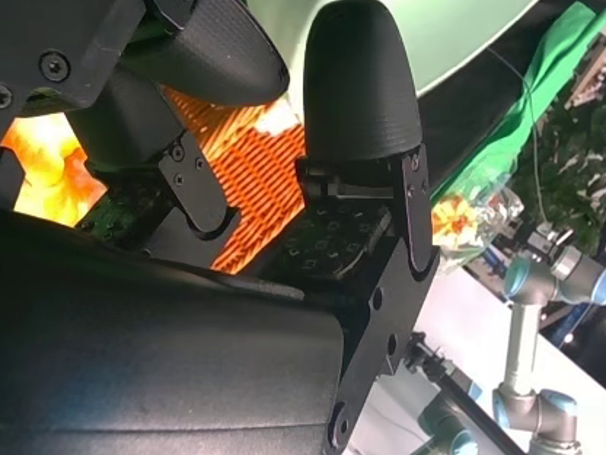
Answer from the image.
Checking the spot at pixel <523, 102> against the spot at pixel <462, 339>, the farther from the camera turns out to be the spot at pixel <462, 339>.
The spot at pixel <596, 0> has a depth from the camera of 111.1 centimeters.
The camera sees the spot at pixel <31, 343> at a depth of 5.3 centimeters.
